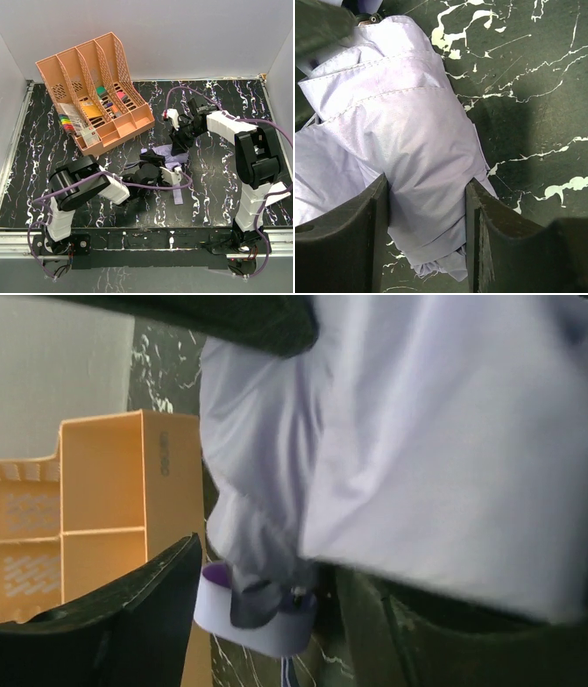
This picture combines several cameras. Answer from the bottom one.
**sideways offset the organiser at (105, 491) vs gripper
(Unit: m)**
left 0.129 meters

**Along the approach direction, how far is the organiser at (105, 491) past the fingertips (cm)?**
approx. 11.5 centimeters

